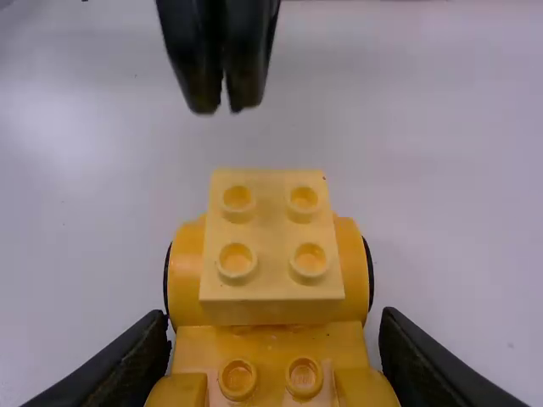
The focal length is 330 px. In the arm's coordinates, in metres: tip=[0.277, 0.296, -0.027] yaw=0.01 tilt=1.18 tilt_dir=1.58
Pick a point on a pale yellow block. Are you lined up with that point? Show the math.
Pale yellow block: pixel (271, 284)
Where the gripper would land if it went straight down: (275, 329)
Error right in the image ≈ -0.001 m
Error up in the image ≈ 0.001 m
Image right, in the arm's axes = (cos(yaw), sin(yaw)) = (cos(0.01), sin(0.01)) = (1.000, 0.010)
Image up, in the arm's axes = (-sin(yaw), cos(yaw)) = (-0.010, 1.000)
Move = error right · image right + error up · image up = -0.001 · (1.000, 0.010) + 0.001 · (-0.010, 1.000) = (-0.001, 0.001) m
Target = tip + move = (0.277, 0.296) + (-0.001, 0.001) = (0.276, 0.297) m
Distance to move = √((-0.001)² + 0.001²) = 0.001 m
Lined up (within 0.02 m)? 0.001 < 0.02, so yes
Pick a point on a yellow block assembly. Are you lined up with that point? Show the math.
Yellow block assembly: pixel (271, 309)
Where the gripper would land if it went straight down: (275, 329)
Error right in the image ≈ -0.001 m
Error up in the image ≈ -0.002 m
Image right, in the arm's axes = (cos(yaw), sin(yaw)) = (cos(0.01), sin(0.01)) = (1.000, 0.010)
Image up, in the arm's axes = (-sin(yaw), cos(yaw)) = (-0.010, 1.000)
Move = error right · image right + error up · image up = -0.001 · (1.000, 0.010) + (-0.002) · (-0.010, 1.000) = (-0.001, -0.002) m
Target = tip + move = (0.277, 0.296) + (-0.001, -0.002) = (0.276, 0.294) m
Distance to move = √((-0.001)² + (-0.002)²) = 0.002 m
Lined up (within 0.02 m)? 0.002 < 0.02, so yes
